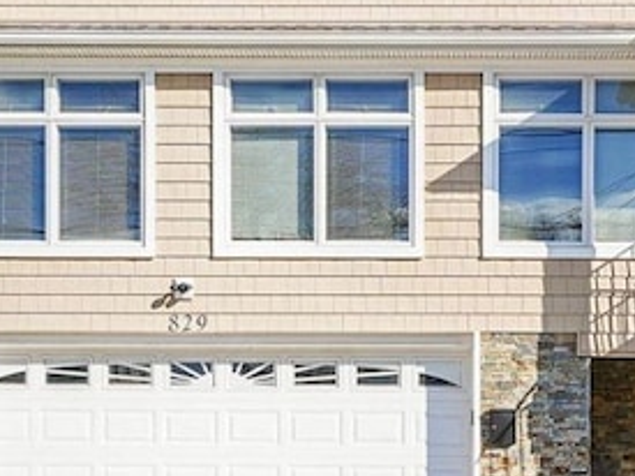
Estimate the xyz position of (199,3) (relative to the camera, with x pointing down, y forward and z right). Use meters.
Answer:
(-1.92, 11.81, -0.96)

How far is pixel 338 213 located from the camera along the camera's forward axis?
38.7 ft

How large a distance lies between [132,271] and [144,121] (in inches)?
48.1

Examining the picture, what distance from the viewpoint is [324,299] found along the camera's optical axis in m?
11.8

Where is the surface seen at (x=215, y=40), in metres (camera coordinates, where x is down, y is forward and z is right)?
(-1.57, 11.51, -0.80)

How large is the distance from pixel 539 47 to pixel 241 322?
3.28 m

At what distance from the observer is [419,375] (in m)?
11.9

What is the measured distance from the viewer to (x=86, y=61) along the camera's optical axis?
38.8 feet

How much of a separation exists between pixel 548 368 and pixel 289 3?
3.64 m

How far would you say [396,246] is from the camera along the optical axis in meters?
11.7

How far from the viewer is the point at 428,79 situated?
11.6 metres

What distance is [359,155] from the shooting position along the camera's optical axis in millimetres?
11796

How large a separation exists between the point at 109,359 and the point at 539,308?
11.7ft

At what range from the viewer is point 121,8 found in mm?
11856

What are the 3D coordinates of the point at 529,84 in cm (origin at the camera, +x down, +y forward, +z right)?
(-125, 1161, 173)

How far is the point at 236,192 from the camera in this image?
11.9 meters

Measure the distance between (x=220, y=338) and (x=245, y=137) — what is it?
5.43ft

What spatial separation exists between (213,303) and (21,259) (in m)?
1.59
